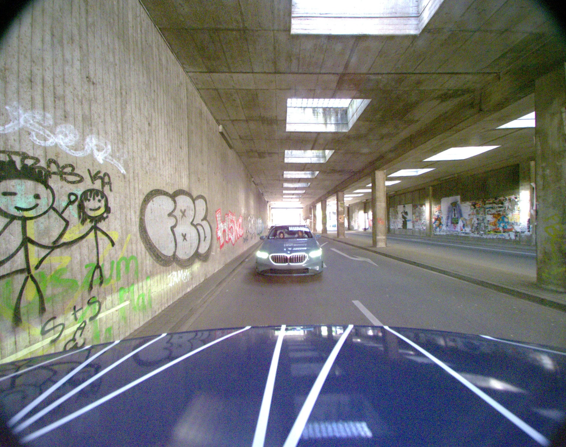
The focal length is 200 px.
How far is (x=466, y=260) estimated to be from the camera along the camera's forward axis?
7.87 meters

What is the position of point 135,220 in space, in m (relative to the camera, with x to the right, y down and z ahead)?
(-2.15, -0.07, 2.89)

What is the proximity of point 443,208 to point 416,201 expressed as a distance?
11.3 feet

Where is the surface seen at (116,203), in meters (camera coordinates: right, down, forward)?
(-2.18, -0.29, 2.59)

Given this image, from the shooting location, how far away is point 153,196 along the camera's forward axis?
3.33 metres

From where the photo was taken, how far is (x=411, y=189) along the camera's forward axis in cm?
2015

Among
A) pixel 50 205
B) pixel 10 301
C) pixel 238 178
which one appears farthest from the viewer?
pixel 238 178

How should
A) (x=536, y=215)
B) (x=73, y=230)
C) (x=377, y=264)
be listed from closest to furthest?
(x=73, y=230)
(x=536, y=215)
(x=377, y=264)

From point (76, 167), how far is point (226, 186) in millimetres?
5791

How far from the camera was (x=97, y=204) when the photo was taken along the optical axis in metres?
2.30

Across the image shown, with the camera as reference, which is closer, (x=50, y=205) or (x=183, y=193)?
(x=50, y=205)

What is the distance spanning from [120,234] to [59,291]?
892 millimetres

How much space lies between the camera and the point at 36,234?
1.72 m

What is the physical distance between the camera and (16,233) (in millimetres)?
1601

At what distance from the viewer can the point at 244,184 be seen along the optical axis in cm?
1149

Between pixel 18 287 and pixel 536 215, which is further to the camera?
pixel 536 215

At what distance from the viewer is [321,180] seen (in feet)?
50.1

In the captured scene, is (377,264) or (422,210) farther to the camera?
(422,210)

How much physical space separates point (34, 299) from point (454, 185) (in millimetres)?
20853

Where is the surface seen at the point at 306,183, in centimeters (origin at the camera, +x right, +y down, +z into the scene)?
(184, -345, 1637)

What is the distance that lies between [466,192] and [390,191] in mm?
8396

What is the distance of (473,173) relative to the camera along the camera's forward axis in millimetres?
13575

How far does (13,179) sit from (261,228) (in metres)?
19.1
